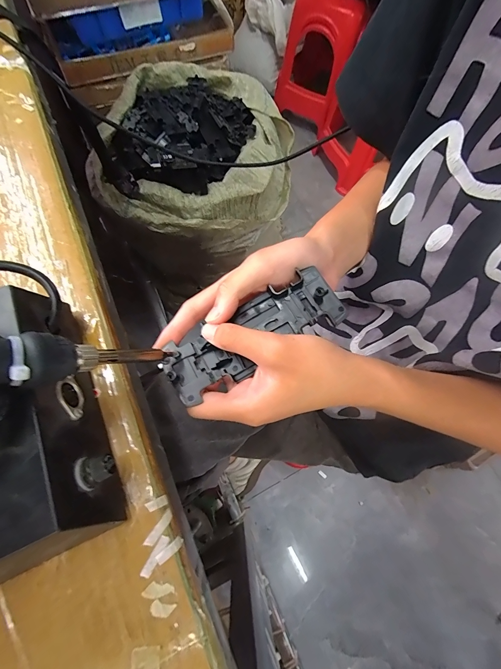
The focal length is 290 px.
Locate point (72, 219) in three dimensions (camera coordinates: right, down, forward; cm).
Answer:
(-14.5, -9.3, 23.3)

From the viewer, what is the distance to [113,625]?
14.2 cm

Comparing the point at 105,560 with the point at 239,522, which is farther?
the point at 239,522

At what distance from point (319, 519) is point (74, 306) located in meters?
0.902

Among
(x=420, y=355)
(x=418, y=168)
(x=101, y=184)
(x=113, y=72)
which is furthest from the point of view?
(x=113, y=72)

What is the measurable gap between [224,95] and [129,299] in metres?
0.642

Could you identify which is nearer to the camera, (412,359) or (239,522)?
(412,359)

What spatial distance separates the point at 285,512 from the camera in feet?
2.786

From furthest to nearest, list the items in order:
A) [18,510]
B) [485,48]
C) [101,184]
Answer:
[101,184], [485,48], [18,510]

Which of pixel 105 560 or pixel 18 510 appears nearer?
pixel 18 510

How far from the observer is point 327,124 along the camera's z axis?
1264 millimetres

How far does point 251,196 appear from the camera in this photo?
2.085ft

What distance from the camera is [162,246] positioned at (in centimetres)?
72.8

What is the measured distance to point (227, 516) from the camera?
2.441 ft

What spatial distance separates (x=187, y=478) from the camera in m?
0.342

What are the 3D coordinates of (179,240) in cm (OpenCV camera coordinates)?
(-17.6, -23.3, 71.3)

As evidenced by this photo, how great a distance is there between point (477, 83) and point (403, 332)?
0.191 meters

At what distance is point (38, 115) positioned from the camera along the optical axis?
0.900 ft

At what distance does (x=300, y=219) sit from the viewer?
1.245 metres

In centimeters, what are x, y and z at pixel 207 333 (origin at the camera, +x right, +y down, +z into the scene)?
(-2.9, -0.1, 19.3)

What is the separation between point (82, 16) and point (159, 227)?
21.69 inches

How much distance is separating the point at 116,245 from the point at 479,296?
0.979 metres

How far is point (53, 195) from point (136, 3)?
2.750 feet
